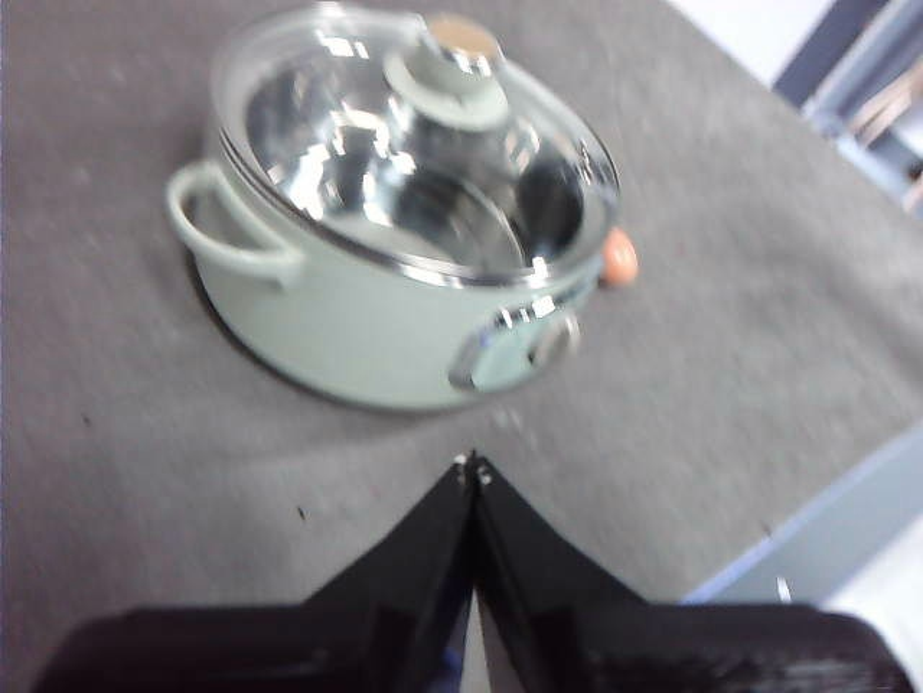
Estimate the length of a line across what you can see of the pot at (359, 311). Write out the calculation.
Physical size: about 21.7 cm
Opposite edges: (213, 141), (595, 281)
Size in the image = sqrt((595 - 213)^2 + (281 - 141)^2) = 407 px
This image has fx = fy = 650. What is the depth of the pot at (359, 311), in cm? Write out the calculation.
Distance = focal length * physical size / size in the image = 650 * 21.7 / 407 = 34.7 cm
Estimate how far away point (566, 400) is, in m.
0.473
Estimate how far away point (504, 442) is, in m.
0.432
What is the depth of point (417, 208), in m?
0.500
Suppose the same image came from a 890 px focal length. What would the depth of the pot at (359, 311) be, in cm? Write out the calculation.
Distance = focal length * physical size / size in the image = 890 * 21.7 / 407 = 47.5 cm
